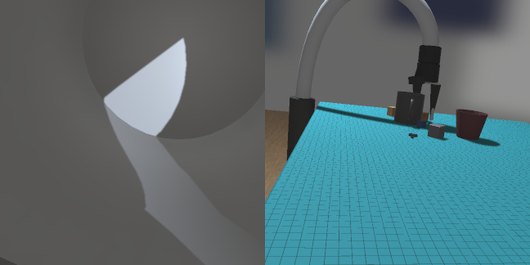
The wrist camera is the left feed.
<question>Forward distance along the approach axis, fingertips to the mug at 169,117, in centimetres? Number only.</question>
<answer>0.8</answer>
